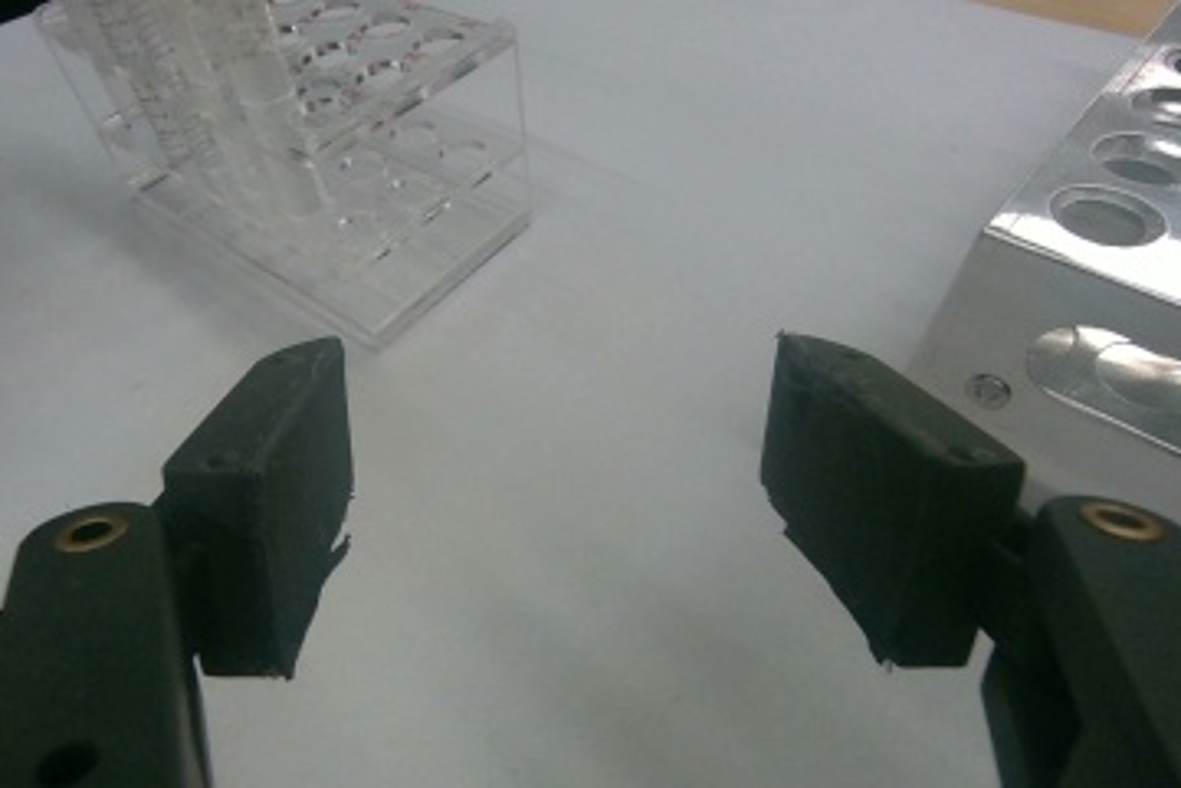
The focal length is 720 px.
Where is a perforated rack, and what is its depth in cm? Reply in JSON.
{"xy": [306, 123], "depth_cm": 19.3}
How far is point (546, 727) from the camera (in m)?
0.157
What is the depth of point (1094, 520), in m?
0.065
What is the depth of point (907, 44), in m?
0.323
